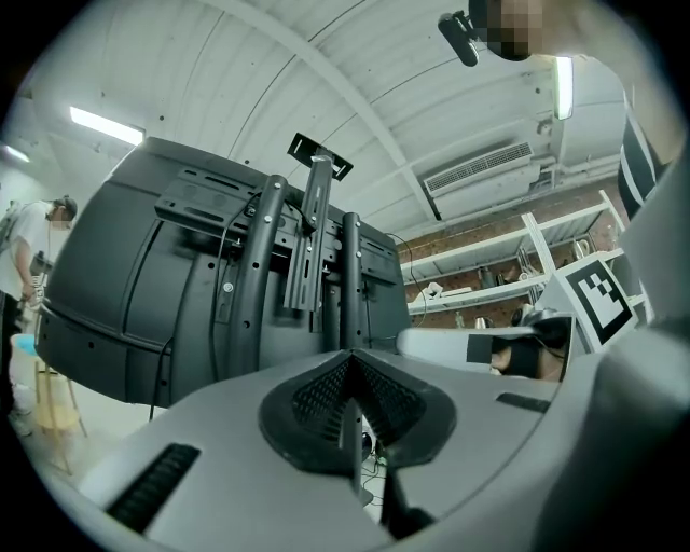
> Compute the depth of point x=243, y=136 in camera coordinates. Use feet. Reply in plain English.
I'd say 4.0 feet.
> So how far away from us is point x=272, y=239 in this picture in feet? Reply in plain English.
Roughly 0.9 feet from the viewpoint.
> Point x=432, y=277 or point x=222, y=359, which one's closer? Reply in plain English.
I'd say point x=222, y=359.
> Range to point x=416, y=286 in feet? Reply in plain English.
7.0 feet.
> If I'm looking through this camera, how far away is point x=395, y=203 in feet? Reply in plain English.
Depth: 7.1 feet.
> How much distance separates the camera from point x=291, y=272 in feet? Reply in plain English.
About 1.1 feet from the camera.
